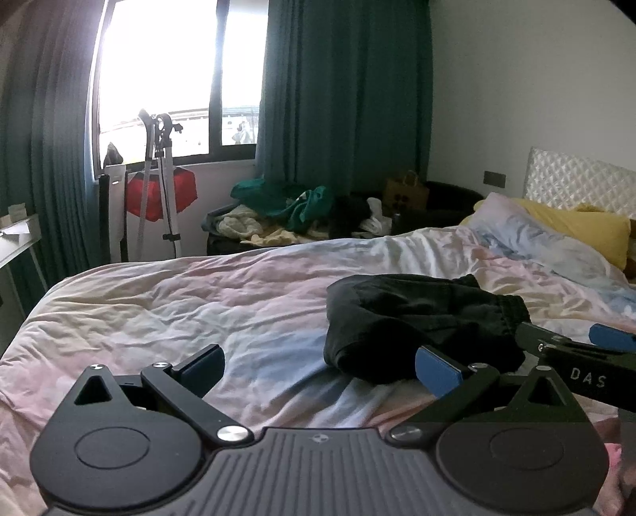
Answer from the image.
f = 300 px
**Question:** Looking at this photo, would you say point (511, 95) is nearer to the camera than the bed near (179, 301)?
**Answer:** nope

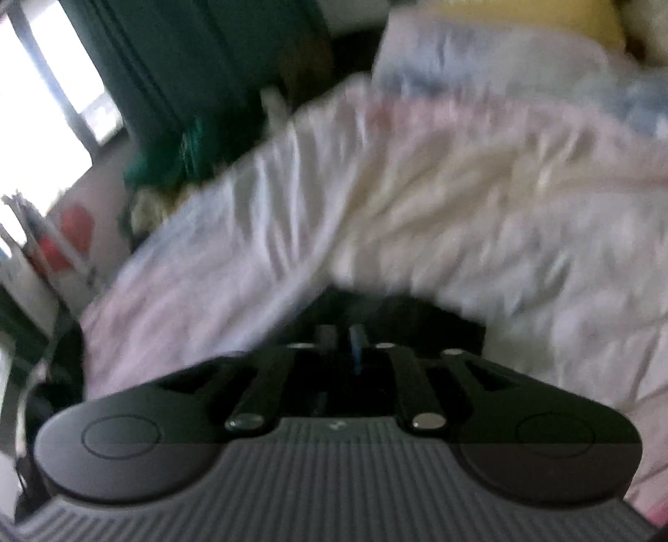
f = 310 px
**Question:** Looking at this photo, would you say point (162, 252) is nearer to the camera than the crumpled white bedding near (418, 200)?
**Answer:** nope

